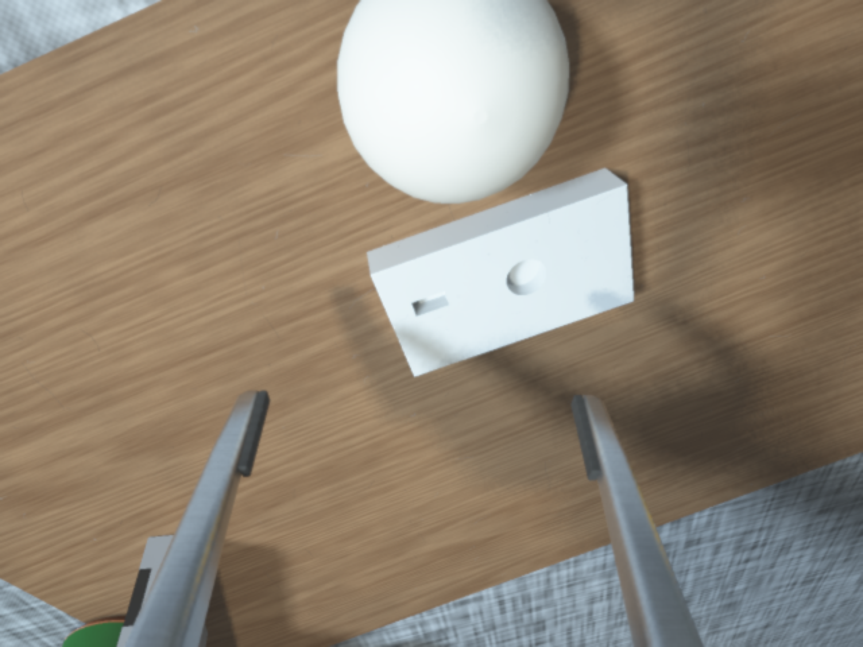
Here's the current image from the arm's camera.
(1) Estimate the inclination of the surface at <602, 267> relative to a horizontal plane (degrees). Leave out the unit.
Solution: 0
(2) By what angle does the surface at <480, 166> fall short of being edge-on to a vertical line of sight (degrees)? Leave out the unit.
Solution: 67
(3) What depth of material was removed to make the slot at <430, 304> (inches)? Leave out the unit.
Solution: 0.3
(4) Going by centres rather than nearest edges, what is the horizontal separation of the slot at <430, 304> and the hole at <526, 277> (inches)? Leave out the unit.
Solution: 1.4
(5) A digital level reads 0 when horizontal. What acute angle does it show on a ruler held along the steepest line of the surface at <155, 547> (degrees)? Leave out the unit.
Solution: 90
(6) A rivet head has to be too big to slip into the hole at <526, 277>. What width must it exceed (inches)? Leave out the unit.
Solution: 0.6
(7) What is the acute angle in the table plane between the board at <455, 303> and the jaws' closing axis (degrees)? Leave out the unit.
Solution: 18
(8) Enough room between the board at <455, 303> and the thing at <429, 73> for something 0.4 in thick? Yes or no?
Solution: yes
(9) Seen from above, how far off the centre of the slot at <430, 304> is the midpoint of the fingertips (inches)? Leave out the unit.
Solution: 0.5
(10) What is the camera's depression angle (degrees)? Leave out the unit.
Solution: 53
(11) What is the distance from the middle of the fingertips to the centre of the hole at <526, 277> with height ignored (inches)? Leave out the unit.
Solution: 1.8
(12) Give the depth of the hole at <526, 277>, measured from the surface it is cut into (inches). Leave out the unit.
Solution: 0.3
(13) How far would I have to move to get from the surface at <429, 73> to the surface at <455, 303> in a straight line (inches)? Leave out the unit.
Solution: 3.6
